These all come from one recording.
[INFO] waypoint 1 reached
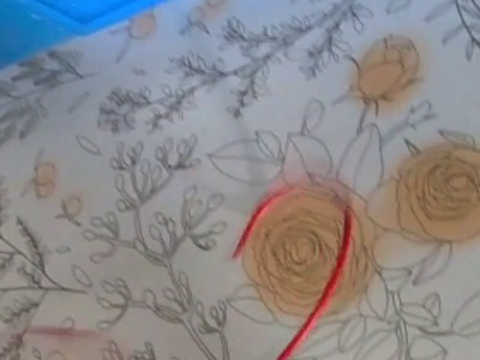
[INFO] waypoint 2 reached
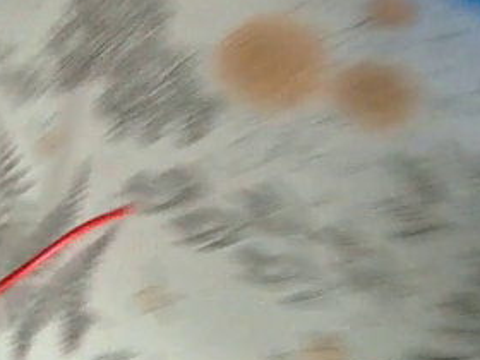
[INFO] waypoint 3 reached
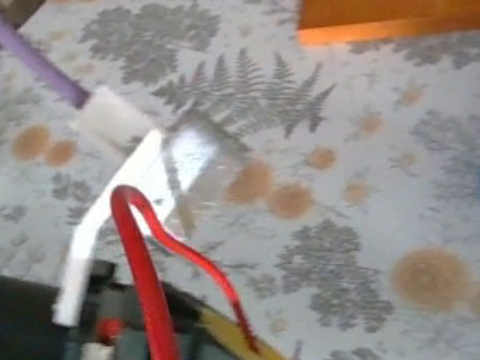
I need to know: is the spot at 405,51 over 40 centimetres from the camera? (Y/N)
Y.
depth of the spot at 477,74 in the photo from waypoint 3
48.7 centimetres.
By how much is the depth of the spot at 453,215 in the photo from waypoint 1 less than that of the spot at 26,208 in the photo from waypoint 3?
36.2 centimetres.
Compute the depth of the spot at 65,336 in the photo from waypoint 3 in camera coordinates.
20.7 centimetres.
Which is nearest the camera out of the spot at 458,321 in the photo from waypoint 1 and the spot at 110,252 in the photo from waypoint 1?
The spot at 458,321 in the photo from waypoint 1.
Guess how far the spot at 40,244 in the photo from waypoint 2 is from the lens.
24.5 centimetres.
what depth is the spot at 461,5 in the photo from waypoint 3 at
50.7 centimetres.
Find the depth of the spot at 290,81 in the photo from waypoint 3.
53.7 centimetres.
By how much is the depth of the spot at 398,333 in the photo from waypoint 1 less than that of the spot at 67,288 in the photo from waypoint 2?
6.0 centimetres.
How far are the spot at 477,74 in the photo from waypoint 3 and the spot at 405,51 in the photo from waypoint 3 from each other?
5.7 centimetres.
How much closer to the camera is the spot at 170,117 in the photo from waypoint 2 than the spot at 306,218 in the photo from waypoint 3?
19.9 centimetres.
